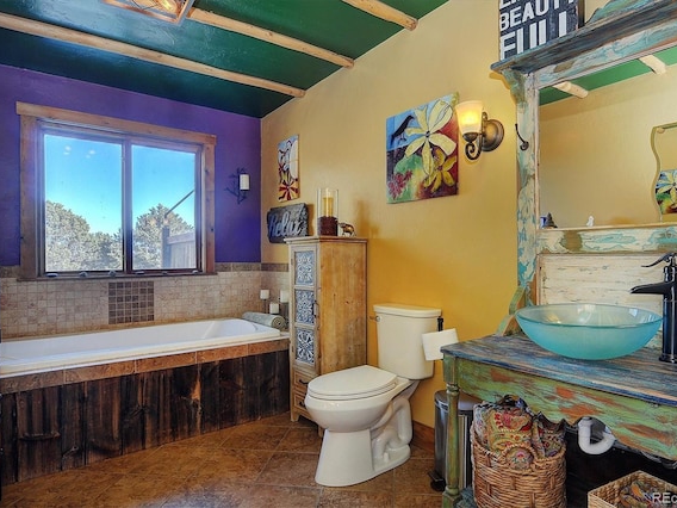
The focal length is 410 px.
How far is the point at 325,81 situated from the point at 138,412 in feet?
8.65

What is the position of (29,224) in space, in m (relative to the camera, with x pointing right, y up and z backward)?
(-2.27, 0.21, -3.06)

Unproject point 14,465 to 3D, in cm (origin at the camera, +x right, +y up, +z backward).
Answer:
(-165, -108, -213)

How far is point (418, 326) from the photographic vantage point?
7.33 ft

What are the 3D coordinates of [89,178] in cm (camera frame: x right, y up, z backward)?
(-201, 61, -336)

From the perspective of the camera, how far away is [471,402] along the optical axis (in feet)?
5.97

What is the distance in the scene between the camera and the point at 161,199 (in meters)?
3.67

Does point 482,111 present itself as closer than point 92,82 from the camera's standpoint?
Yes

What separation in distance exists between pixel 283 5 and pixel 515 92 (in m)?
1.37

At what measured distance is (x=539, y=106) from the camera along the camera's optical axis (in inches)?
68.6

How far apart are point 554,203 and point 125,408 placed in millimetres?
2538

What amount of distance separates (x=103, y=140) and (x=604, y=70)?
11.5ft

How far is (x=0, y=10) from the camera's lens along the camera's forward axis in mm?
2331

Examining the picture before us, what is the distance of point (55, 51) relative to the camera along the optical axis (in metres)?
2.78

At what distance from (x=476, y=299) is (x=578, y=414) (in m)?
0.97

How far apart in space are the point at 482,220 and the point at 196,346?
193 centimetres

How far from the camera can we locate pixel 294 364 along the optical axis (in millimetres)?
2879

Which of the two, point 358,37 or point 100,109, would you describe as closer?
point 358,37

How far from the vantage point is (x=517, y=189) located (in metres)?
1.80

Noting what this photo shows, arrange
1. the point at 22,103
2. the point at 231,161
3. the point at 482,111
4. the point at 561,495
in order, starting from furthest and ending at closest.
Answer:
the point at 231,161 > the point at 22,103 > the point at 482,111 > the point at 561,495

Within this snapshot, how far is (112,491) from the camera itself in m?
2.04

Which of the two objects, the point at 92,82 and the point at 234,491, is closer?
the point at 234,491

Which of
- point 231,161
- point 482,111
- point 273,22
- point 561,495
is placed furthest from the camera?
point 231,161
